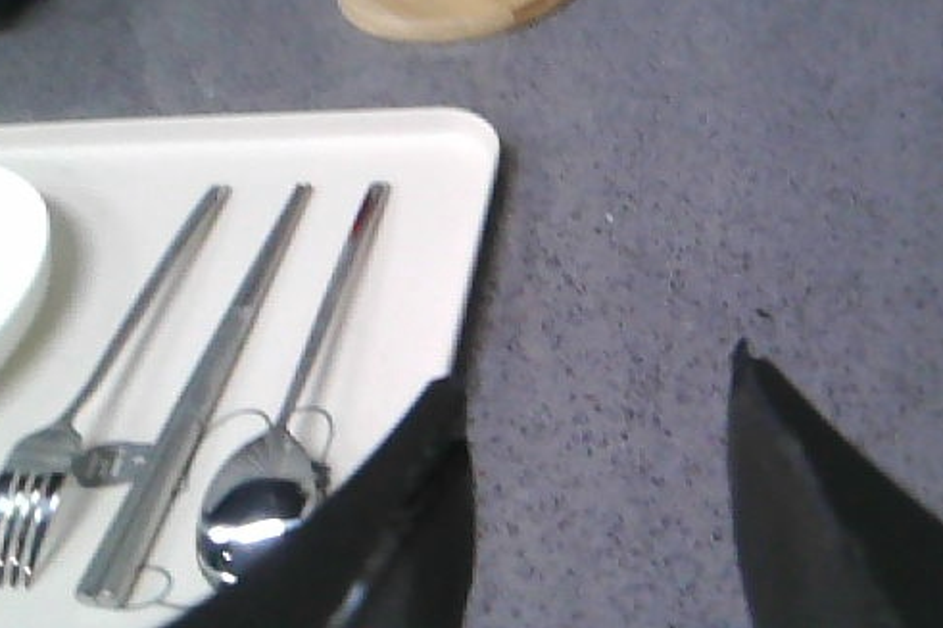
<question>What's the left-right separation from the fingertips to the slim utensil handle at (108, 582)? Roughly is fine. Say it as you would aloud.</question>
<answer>Left: six inches.</answer>
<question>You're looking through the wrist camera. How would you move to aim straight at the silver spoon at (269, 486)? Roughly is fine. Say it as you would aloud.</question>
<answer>Left: four inches, then down: five inches.</answer>
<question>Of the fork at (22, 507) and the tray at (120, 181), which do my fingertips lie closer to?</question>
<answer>The fork.</answer>
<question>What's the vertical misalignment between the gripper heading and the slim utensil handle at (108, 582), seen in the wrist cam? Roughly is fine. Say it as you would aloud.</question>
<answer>Down: six inches.</answer>
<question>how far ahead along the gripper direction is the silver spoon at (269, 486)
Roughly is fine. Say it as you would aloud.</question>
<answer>Six inches.</answer>
